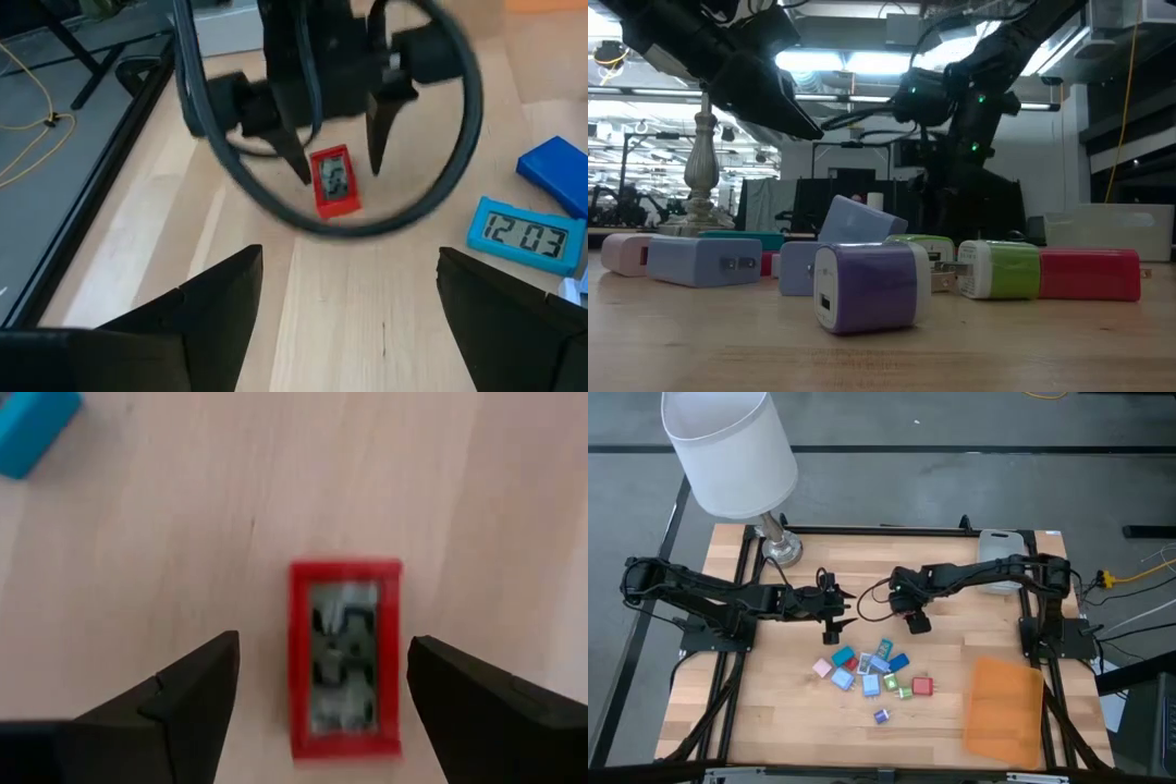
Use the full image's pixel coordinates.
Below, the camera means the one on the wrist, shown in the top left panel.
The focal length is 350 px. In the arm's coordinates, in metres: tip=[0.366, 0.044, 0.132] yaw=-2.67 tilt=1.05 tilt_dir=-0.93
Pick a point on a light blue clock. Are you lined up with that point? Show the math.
Light blue clock: pixel (526, 235)
Where the gripper would land if lowered straight down: (398, 368)
Error right in the image ≈ 0.094 m
Error up in the image ≈ 0.069 m
Image right, in the arm's axes = (cos(yaw), sin(yaw)) = (cos(-2.67), sin(-2.67)) = (-0.891, -0.454)
Image up, in the arm's axes = (-sin(yaw), cos(yaw)) = (0.454, -0.891)
Move = error right × image right + error up × image up = 0.094 × (-0.891, -0.454) + 0.069 × (0.454, -0.891) = (-0.052, -0.104) m
Target = tip + move = (0.366, 0.044) + (-0.052, -0.104) = (0.314, -0.060) m
Length of the move = √((-0.052)² + (-0.104)²) = 0.116 m
Lined up (within 0.02 m)? 0.116 ≥ 0.02, so no
